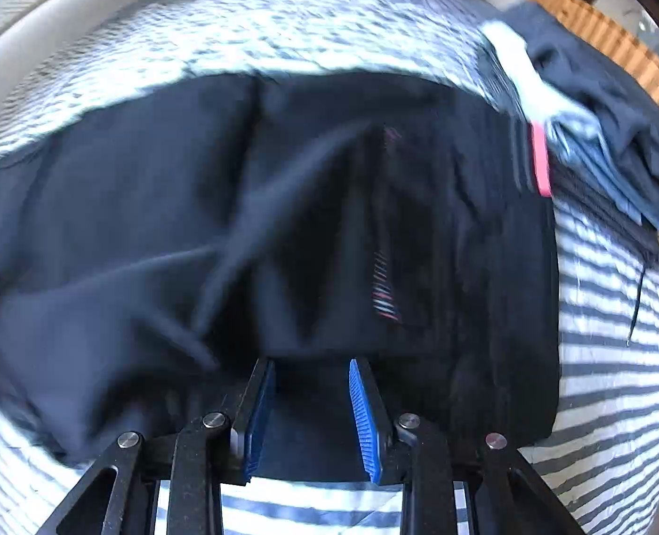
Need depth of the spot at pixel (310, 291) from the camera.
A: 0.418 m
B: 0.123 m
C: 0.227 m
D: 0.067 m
B
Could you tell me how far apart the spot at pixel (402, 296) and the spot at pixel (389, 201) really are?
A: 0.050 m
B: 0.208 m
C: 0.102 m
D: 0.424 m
A
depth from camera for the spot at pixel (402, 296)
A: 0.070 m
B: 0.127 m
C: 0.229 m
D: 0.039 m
B
